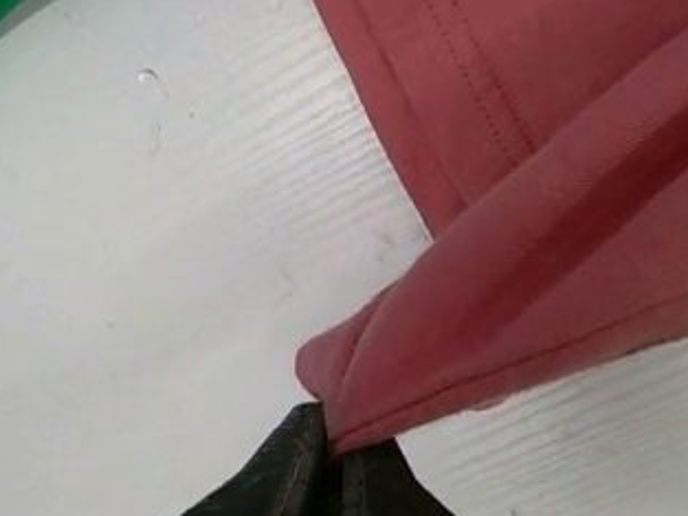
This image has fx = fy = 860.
Q1. What's the depth to pixel (357, 268)?
A. 0.231 m B. 0.458 m
A1. A. 0.231 m

Q2. Which would the camera see as farther away: pixel (216, 167) or pixel (100, 503)?
A. pixel (216, 167) B. pixel (100, 503)
A2. B. pixel (100, 503)

Q3. Estimate depth: pixel (150, 211).
A. 0.127 m B. 0.245 m
A3. B. 0.245 m

Q4. I need to know: is pixel (306, 330) over 0.39 m from the camera?
A. No B. Yes
A4. A. No

